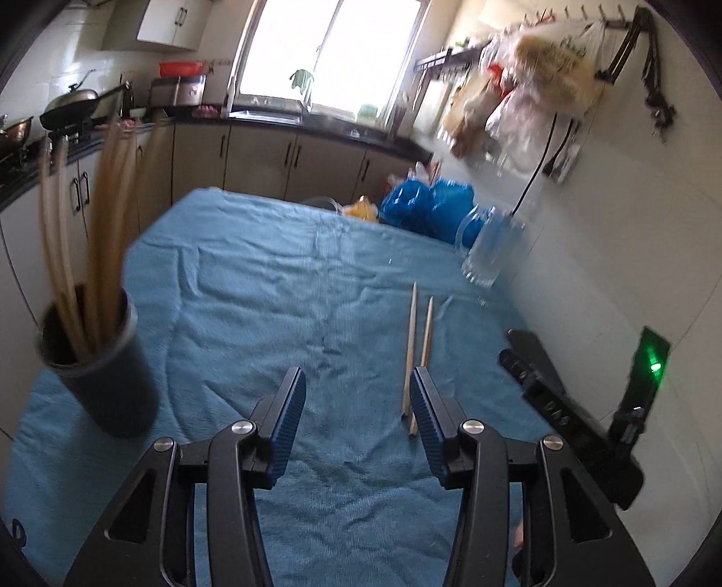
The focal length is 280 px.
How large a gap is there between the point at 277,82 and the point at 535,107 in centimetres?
172.0

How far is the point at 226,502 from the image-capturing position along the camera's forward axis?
0.158ft

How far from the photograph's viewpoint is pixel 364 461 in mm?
207

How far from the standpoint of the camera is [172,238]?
0.341 meters

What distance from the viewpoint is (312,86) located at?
51.25 inches

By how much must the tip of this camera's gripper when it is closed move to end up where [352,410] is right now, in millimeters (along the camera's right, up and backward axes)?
(-6, -65, -113)

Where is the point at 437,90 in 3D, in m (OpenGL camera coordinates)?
(0.452, 1.210, -1.200)

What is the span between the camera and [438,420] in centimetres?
8.0

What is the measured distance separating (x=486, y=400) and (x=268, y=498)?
0.264 meters

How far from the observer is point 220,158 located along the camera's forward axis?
120.1 centimetres

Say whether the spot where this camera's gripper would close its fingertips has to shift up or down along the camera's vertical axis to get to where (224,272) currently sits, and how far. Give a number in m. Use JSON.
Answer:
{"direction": "up", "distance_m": 0.073}

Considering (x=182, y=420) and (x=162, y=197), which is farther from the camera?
(x=162, y=197)

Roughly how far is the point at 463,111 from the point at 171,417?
119.2 centimetres

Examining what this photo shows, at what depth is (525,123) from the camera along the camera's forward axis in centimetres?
53.6

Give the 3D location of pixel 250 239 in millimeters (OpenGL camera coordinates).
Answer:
(-167, 96, -399)

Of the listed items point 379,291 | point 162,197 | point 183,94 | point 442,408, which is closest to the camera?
point 442,408

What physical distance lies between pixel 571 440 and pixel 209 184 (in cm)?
168.8

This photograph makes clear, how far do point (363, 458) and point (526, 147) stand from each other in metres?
0.794

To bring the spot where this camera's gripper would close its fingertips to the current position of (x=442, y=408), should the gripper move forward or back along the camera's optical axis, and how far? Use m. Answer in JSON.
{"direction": "back", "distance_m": 0.044}

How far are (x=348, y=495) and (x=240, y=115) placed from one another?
1.625 meters

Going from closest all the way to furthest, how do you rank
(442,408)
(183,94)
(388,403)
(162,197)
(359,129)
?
(442,408), (388,403), (183,94), (162,197), (359,129)

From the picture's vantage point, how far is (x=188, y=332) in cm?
24.3

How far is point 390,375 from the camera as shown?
290mm

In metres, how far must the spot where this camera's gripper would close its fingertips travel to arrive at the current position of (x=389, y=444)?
0.137

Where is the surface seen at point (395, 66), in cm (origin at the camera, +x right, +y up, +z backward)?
(25.2, 161.6, -138.2)

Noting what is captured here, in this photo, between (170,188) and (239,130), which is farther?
(170,188)

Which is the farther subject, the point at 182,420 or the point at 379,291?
the point at 379,291
